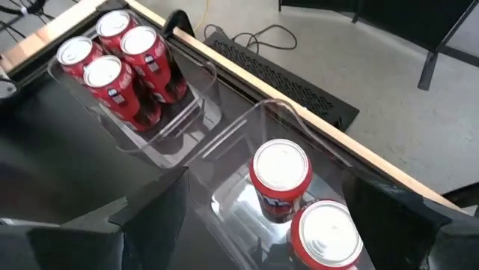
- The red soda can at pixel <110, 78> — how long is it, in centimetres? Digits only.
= 13.2
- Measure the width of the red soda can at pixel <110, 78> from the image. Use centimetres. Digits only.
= 6.0
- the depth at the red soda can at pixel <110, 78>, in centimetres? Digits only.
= 32.7
